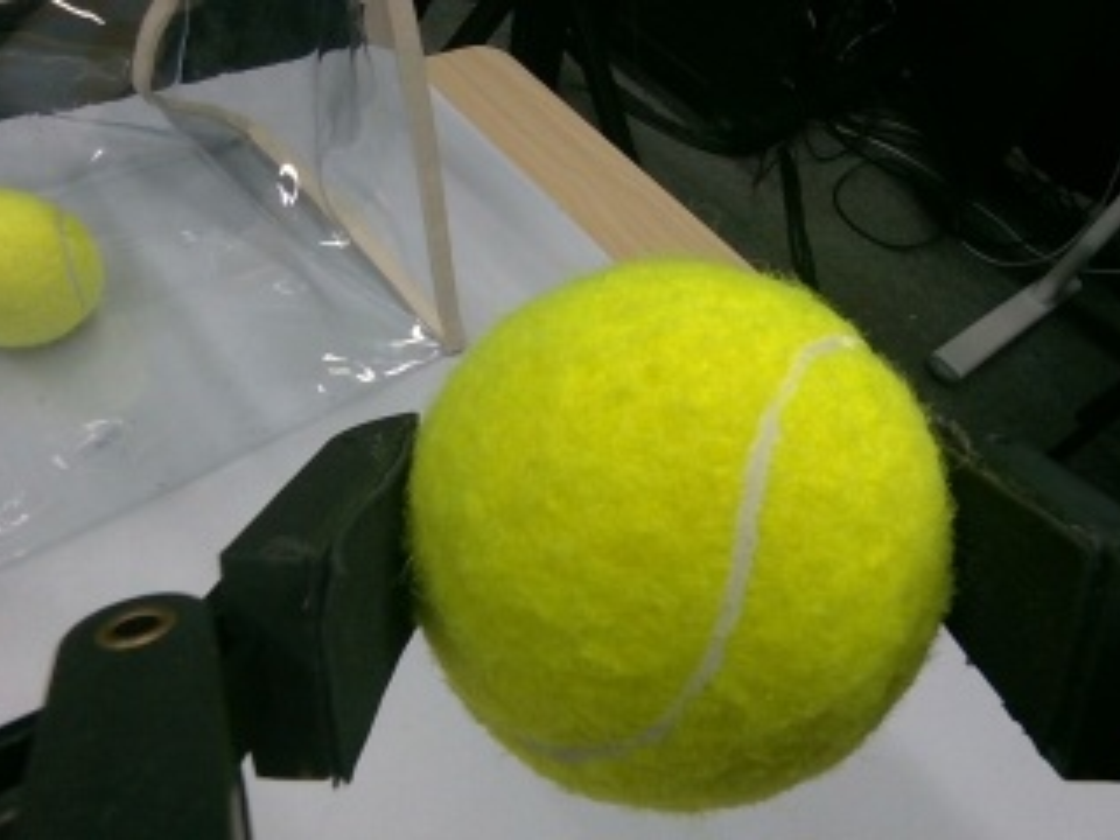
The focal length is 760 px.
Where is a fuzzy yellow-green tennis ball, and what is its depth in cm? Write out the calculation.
Position in the image: (5, 271)
Edge pixels: (3, 190), (3, 344)
Size in pixels = 344 - 190 = 154 px
Actual size ≈ 6.3 cm
Depth = focal length · actual size / size in pixels = 760 · 6.3 / 154 = 31.1 cm
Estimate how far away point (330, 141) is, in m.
0.341
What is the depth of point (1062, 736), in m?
0.072
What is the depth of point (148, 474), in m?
0.320
